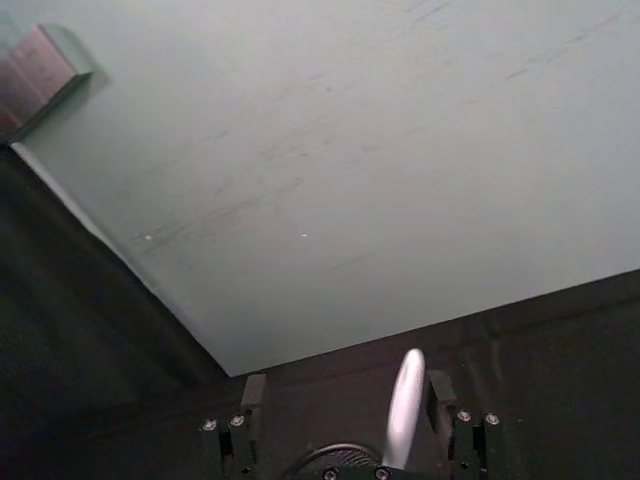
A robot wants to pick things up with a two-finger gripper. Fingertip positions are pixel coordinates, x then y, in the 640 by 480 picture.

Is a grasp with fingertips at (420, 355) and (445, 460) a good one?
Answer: No

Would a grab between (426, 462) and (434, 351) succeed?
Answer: No

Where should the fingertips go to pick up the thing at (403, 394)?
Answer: [[385, 423], [461, 417]]

